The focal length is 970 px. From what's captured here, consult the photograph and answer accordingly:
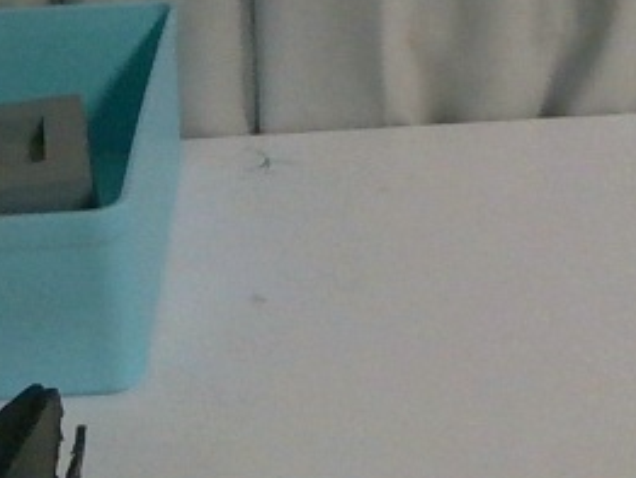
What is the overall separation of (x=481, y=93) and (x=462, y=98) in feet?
0.043

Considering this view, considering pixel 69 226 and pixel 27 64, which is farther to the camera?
pixel 27 64

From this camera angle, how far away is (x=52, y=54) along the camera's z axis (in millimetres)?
578

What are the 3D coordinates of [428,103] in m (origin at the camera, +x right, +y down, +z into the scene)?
(0.074, -0.091, 0.640)

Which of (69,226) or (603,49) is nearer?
(69,226)

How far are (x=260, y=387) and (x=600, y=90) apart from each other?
1.080 ft

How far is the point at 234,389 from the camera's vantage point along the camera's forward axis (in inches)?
17.46

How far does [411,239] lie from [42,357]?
20.8 cm

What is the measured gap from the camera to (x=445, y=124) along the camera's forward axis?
639 millimetres

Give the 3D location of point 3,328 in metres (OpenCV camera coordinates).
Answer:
(-0.132, 0.037, 0.411)

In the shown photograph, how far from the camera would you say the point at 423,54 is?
0.618 m

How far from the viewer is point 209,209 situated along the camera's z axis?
22.20 inches

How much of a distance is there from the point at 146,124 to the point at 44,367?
11.7 centimetres

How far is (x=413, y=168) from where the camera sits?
0.592 metres

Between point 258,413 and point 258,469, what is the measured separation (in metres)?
0.032

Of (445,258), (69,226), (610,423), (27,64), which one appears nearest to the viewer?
(69,226)

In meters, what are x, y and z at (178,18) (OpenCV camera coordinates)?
(-0.086, -0.137, 0.591)

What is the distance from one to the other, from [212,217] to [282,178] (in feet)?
0.185

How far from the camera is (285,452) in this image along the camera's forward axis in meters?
0.411

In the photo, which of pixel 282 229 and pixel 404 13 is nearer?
pixel 282 229

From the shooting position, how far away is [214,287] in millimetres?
504

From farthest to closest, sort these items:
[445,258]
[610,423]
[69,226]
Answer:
[445,258] > [610,423] > [69,226]

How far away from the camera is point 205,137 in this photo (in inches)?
25.22
